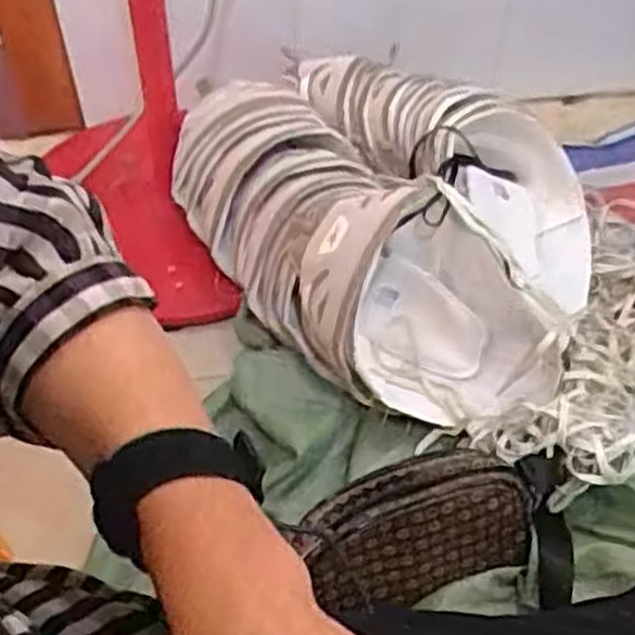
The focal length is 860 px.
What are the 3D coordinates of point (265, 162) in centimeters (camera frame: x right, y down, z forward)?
(-5.8, -17.6, 105.8)

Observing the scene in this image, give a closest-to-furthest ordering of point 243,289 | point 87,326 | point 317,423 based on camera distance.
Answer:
point 87,326
point 317,423
point 243,289

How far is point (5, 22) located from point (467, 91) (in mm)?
686

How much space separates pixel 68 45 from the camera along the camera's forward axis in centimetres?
133.9

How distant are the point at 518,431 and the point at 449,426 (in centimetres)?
7.1

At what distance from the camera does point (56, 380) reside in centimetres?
32.3

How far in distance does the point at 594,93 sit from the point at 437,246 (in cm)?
85.7

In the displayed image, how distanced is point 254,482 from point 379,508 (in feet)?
1.314

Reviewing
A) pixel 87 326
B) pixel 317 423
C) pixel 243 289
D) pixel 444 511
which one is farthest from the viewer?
pixel 243 289

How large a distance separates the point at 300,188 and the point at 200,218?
5.80 inches

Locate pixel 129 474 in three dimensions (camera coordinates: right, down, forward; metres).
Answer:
(-0.068, 0.058, 0.313)

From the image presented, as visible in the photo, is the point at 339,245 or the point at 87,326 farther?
the point at 339,245

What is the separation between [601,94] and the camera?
1.619m

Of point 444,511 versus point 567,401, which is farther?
point 567,401

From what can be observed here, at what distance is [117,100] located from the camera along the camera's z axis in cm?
137.4

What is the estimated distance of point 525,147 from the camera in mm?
1039

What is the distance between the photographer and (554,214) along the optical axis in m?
1.065

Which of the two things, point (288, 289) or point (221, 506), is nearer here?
point (221, 506)

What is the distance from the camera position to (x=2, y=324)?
1.123ft

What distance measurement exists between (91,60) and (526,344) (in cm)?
81.1

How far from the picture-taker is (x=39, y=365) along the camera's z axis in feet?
1.072

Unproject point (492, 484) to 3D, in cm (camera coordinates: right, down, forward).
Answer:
(15.3, 14.6, 72.5)

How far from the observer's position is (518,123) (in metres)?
1.020
